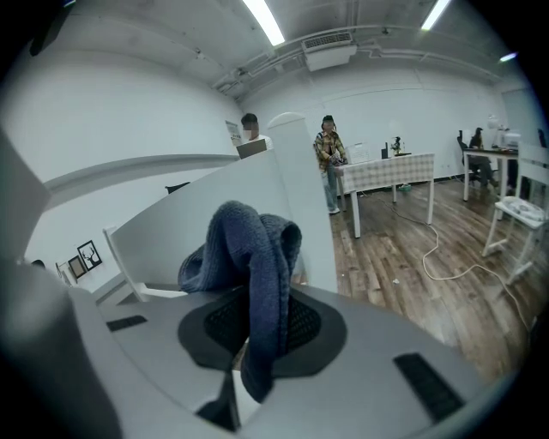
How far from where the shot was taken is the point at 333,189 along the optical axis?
74.14 inches

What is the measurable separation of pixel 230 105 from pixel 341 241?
3191 millimetres

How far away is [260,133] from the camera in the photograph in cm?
259.6

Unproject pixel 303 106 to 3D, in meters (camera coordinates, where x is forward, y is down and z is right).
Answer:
(2.102, -2.290, 0.679)

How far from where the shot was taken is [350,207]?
198.3 centimetres

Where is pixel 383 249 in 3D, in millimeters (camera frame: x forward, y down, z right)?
(921, 261, 1010)

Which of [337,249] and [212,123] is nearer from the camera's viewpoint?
[337,249]

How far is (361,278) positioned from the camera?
77.8cm

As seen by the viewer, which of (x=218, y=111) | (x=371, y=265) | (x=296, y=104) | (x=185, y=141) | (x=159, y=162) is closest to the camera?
(x=371, y=265)

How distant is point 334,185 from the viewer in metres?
1.861

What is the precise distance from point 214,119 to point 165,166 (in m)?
1.224

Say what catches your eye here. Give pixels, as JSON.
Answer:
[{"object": "cloth", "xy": [251, 249]}]

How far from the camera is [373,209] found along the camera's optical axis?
1.639 meters

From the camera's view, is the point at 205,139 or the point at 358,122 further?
the point at 358,122

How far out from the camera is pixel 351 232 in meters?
1.343

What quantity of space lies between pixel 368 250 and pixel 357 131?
2.336 metres

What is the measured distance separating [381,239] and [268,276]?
146.8cm

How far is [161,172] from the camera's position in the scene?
114.5 cm
